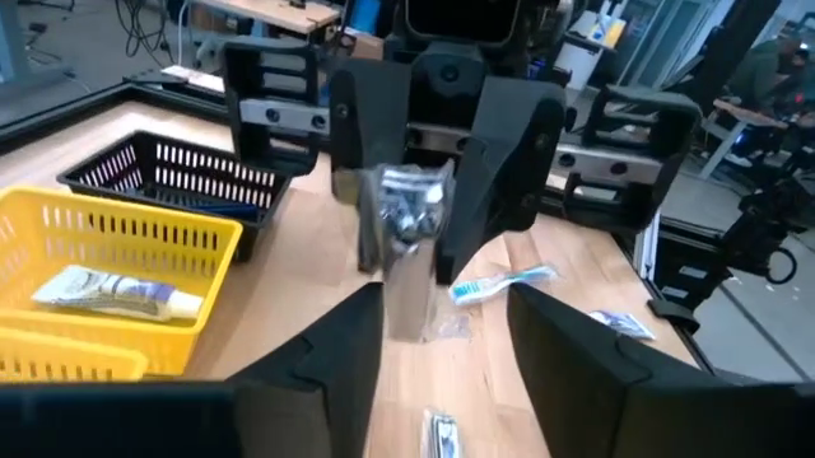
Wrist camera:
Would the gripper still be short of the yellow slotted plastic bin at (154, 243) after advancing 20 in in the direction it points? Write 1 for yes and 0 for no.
0
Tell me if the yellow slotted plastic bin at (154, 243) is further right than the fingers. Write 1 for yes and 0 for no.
0
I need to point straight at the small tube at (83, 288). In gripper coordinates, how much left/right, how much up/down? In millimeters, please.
left 233 mm; down 75 mm
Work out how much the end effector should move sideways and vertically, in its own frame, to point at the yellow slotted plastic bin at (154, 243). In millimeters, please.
left 206 mm; down 59 mm
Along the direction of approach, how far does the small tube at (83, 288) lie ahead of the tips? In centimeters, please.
about 15.0 cm
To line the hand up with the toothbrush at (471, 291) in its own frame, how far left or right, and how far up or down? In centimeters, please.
right 4.9 cm; down 13.9 cm
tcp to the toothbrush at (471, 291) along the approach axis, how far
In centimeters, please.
about 26.7 cm
